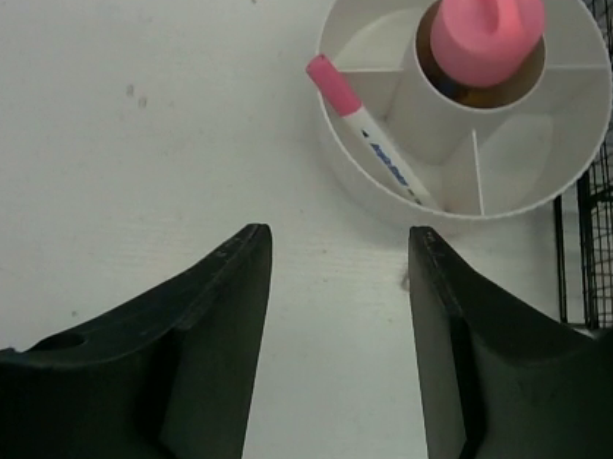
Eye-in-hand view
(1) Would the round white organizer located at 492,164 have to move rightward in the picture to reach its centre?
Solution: No.
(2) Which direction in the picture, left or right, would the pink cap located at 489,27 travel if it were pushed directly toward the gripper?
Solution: Left.
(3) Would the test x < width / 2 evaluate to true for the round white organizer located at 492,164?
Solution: No.
